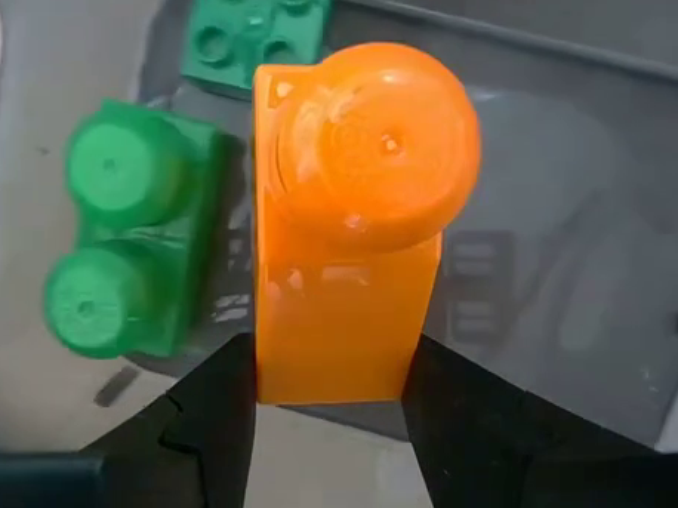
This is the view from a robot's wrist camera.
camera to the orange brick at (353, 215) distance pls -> 6.3 centimeters
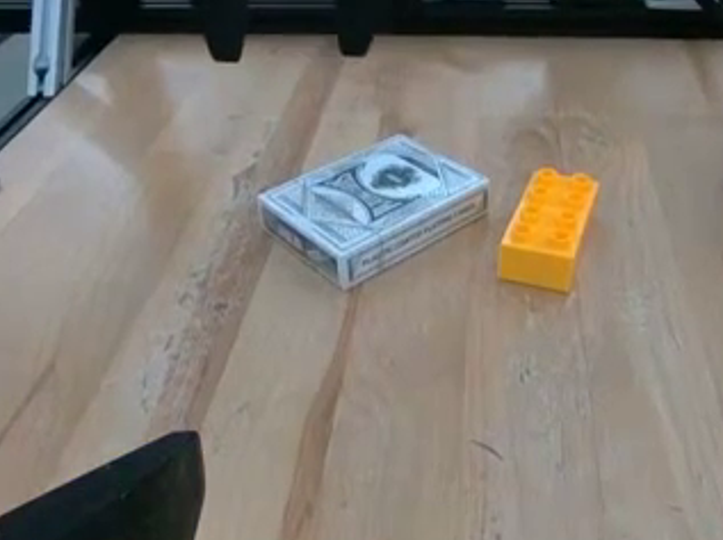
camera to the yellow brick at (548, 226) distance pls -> 32.2 centimeters
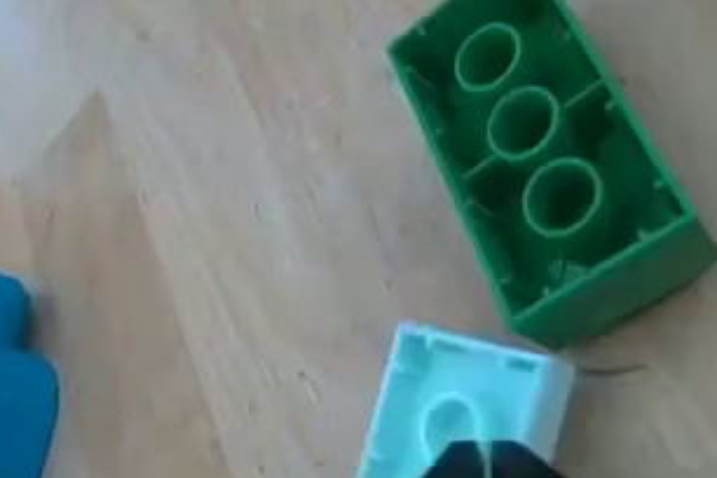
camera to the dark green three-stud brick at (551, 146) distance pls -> 12.0 centimeters
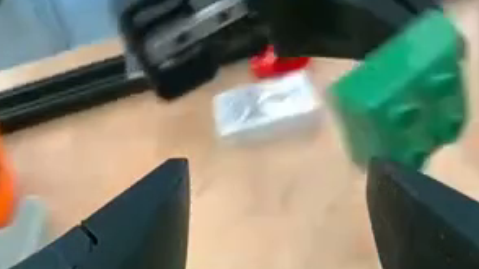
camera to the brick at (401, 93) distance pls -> 15.1 centimeters
